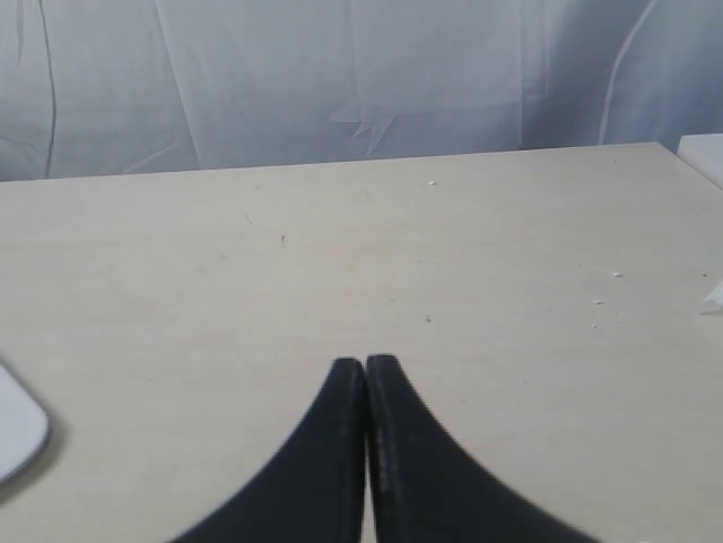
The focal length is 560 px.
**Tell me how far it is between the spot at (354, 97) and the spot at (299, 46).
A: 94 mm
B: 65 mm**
A

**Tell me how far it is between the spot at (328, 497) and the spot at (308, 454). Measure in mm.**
12 mm

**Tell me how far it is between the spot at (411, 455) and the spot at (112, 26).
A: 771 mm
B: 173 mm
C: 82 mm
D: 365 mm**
A

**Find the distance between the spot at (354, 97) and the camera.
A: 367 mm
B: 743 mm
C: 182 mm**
B

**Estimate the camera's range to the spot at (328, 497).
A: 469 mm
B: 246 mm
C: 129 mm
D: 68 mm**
D

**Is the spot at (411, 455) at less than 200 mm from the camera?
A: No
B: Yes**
B

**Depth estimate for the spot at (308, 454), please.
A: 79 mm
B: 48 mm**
A

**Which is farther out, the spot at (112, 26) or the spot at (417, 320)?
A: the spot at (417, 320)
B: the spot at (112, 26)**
B

